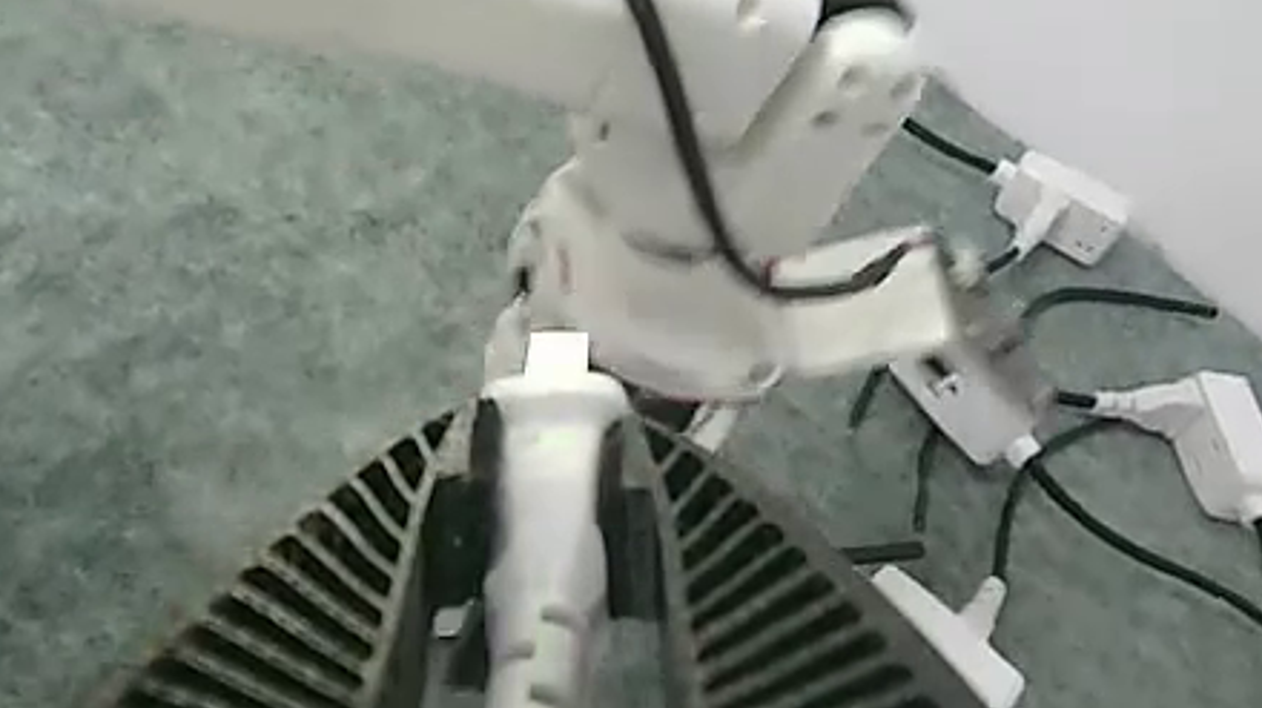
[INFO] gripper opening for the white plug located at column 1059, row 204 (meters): 0.05
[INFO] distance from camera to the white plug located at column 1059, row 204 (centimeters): 55
